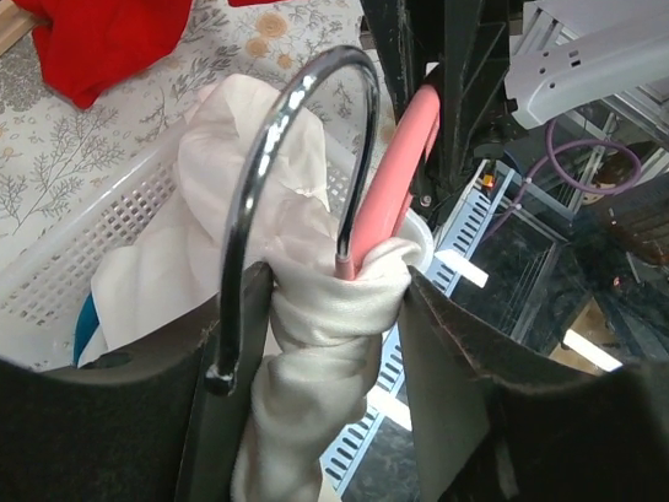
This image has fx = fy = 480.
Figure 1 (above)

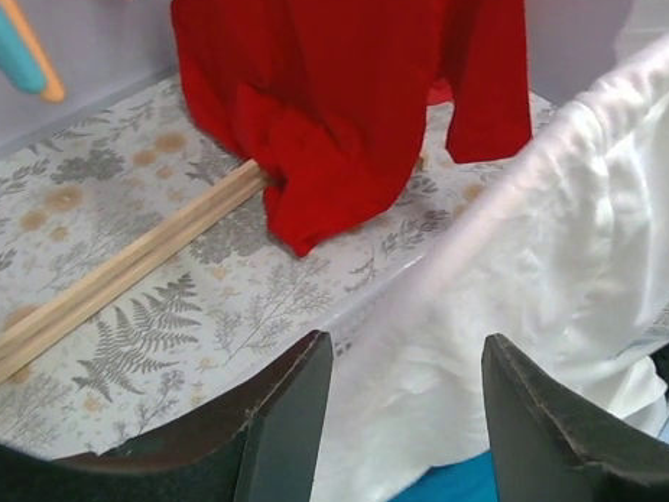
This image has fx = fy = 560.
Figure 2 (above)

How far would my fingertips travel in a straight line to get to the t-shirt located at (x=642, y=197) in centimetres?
10.3

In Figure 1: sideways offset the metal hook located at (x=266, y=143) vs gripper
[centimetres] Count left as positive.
0.8

